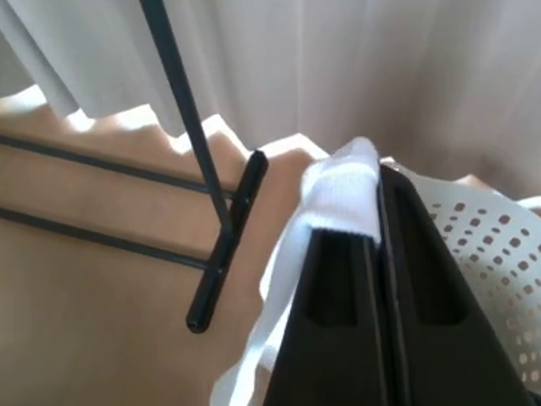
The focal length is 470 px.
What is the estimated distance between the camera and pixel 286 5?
0.76 m

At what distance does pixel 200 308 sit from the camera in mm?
899

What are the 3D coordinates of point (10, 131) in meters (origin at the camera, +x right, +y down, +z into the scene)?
(-0.589, -0.165, 1.165)

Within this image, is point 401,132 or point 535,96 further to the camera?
point 401,132

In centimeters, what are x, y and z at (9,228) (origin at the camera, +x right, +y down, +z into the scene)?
(-53.0, 5.2, 104.5)

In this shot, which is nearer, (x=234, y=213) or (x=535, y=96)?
(x=535, y=96)

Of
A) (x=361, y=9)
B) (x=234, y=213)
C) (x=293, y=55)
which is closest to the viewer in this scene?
(x=361, y=9)

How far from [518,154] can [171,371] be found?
29.72 inches

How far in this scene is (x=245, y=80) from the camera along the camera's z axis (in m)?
0.87

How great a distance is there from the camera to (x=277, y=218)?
3.332 ft

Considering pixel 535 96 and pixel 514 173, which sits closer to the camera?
pixel 535 96

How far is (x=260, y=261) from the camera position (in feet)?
3.18

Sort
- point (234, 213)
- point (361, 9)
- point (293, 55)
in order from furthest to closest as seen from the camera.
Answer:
point (234, 213)
point (293, 55)
point (361, 9)

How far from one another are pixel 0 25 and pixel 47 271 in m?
0.46

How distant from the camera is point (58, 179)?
109.5 centimetres

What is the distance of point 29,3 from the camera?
84.9 centimetres

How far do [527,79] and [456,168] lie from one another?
10.62 inches

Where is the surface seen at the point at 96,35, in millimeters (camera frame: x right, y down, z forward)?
(-322, -315, 933)

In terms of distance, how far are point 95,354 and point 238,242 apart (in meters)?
0.33

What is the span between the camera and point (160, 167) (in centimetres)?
109.8

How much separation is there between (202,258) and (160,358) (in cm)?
20.2

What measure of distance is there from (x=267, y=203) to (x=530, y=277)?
0.54 meters

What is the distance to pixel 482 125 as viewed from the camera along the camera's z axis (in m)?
0.78
